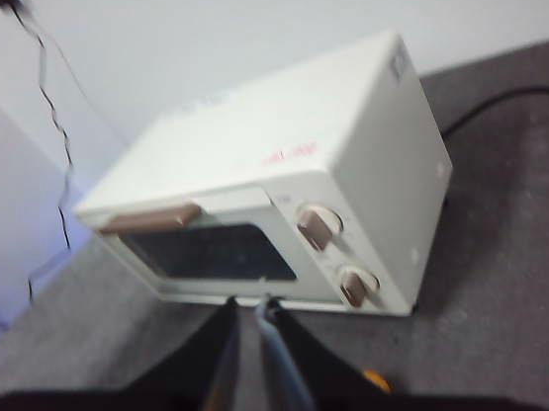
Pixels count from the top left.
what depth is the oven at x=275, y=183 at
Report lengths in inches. 13.4 in
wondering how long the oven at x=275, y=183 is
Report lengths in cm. 39.8 cm
